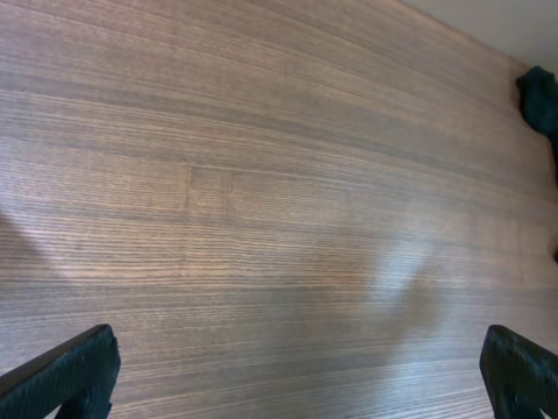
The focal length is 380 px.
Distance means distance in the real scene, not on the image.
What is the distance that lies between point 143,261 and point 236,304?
8.4cm

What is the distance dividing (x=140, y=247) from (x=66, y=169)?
3.06 inches

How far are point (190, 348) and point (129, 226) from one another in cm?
10.7

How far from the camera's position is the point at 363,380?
365 millimetres

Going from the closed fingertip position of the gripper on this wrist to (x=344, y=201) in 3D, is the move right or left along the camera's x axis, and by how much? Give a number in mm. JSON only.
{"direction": "right", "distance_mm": 65}

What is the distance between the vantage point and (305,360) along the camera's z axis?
1.124ft

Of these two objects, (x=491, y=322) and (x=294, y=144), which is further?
(x=491, y=322)

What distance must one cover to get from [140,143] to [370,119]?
256 millimetres

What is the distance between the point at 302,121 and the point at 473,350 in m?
0.342

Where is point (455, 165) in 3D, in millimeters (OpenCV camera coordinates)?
(237, -59, 491)

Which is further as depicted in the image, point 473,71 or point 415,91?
point 473,71

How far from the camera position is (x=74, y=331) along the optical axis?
27.0cm

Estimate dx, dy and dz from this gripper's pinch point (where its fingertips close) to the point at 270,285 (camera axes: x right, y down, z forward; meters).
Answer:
(-0.013, 0.035, 0.247)

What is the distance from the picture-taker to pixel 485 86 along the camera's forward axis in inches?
22.01

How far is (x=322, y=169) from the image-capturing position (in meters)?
0.392

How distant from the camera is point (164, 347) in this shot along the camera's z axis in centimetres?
29.3

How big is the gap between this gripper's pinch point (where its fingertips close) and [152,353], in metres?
0.231

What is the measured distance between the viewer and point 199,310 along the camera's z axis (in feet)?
1.018

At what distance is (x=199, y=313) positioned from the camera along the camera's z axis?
310 millimetres

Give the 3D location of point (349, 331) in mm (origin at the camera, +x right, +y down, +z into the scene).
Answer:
(70, 120, 369)

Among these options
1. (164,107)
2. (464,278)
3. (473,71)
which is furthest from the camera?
(473,71)

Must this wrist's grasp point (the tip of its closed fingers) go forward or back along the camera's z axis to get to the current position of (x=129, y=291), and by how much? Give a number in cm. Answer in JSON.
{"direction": "forward", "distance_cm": 19.6}

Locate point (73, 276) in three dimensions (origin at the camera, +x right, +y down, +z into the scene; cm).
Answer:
(-14.6, 4.8, 27.7)

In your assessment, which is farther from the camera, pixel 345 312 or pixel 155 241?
pixel 345 312

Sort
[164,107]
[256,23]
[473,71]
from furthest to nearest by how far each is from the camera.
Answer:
[473,71] → [256,23] → [164,107]

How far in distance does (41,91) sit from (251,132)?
0.552ft

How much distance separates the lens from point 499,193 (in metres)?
0.524
